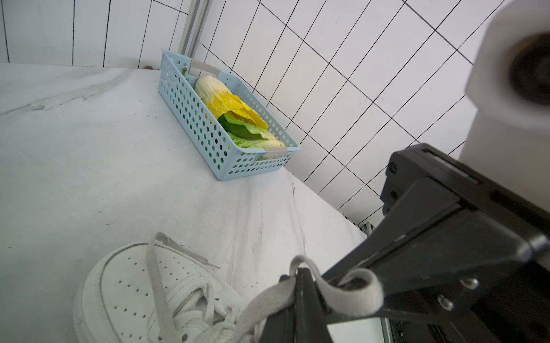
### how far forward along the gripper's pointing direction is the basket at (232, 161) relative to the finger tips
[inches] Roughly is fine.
About 9 in

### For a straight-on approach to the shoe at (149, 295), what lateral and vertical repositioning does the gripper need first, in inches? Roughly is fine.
4 in to the left, then 2 in down

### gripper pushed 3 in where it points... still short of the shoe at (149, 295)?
No

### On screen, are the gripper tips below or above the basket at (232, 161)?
Below

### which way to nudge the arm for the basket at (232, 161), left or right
Left

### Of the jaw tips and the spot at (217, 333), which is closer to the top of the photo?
The jaw tips

